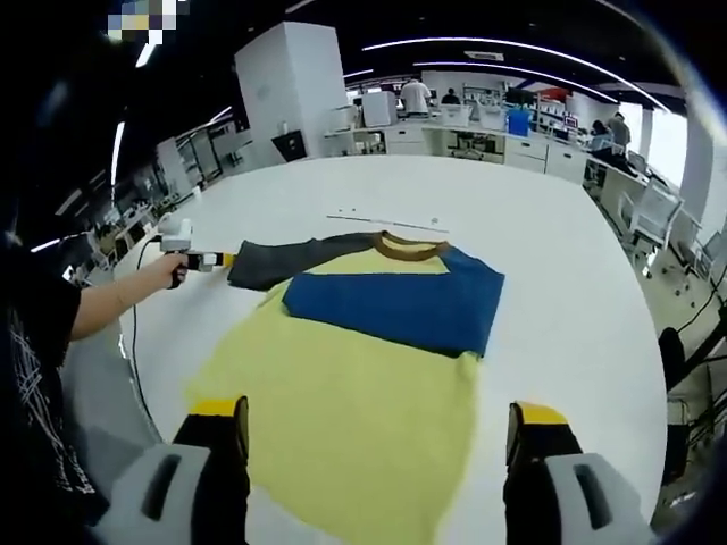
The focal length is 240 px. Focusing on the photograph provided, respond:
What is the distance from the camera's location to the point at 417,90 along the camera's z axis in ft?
9.911

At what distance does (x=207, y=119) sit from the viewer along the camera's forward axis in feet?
12.407

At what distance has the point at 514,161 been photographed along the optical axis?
160.4 centimetres

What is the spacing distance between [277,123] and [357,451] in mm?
3169

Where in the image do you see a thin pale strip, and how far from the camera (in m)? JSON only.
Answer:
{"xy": [387, 220], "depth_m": 0.494}

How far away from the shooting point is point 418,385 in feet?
0.772

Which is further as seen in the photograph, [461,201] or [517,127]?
[517,127]

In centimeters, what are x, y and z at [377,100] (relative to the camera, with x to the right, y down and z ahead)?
(2.6, -185.5, 177.2)

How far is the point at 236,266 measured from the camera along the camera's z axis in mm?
432

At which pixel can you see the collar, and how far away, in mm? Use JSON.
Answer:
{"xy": [407, 244], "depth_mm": 413}

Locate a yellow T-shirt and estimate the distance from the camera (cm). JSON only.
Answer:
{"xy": [341, 397], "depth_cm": 23.6}

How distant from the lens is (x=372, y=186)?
662 mm

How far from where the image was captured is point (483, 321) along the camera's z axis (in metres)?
0.269

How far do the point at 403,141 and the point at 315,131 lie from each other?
3.614 feet

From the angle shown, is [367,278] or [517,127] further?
[517,127]

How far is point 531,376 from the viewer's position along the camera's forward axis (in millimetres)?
215

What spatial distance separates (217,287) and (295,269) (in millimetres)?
186

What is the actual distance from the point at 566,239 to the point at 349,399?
1.679ft

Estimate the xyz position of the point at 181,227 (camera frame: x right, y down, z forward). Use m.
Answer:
(-0.356, -0.118, 0.322)

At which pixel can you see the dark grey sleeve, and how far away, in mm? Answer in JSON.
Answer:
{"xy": [284, 259], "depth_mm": 433}

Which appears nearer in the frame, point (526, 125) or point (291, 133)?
point (526, 125)

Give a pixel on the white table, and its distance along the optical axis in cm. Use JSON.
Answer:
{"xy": [568, 295], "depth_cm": 28.2}
